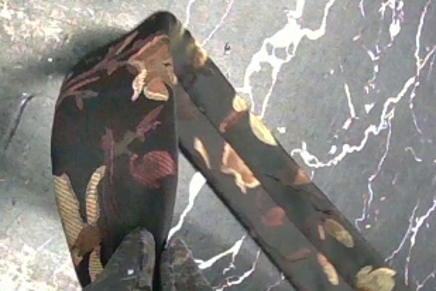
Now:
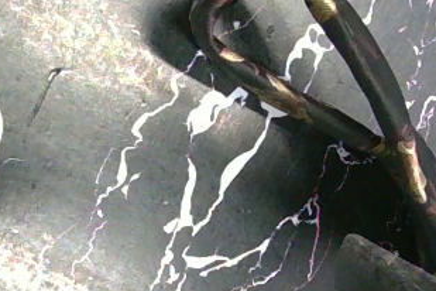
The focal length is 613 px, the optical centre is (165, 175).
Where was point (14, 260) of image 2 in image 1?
[0, 271]
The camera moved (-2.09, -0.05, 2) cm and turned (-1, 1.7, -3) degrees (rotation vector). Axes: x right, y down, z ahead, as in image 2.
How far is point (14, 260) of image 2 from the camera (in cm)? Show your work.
In image 1: (0, 271)
Lens distortion: small
With the camera's turn undone = (0, 271) rotated by (1, -1.7, 3) degrees = (-24, 252)
Parallax in x = -24 - 14 = -38 px
Pixels from centre = -24 - 165 = -189 px
Depth = (focal length · move right - pixels from centre · move ahead) / parallax = (613 · (-2.09) - (-189) · 2) / (-38) = (-1281.17 - (-378)) / (-38) = -903.17 / (-38) = 23.8 cm
